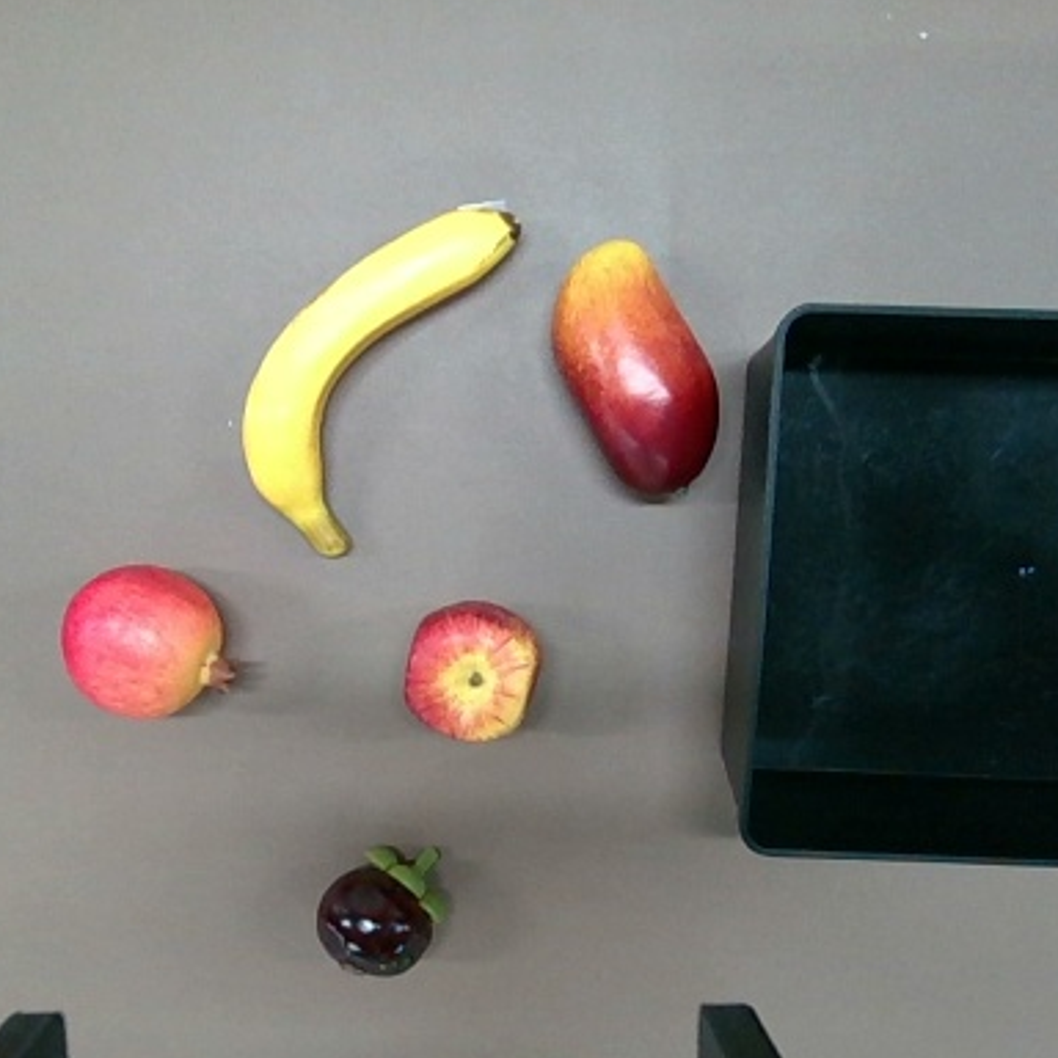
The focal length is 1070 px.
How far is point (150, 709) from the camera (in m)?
0.528
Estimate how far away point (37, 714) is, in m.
0.588
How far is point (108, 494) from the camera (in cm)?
56.4
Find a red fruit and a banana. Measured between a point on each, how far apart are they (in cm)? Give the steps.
Red fruit: at (139, 629), depth ≈ 50.9 cm
Banana: at (428, 265), depth ≈ 50.7 cm
Offset across the image ≈ 22.1 cm
Depth offset = 50.9 - 50.7 = 0.2 cm
Total distance = √(offset across the image² + depth offset²) = √(22.1² + 0.2²) = 22.1 cm
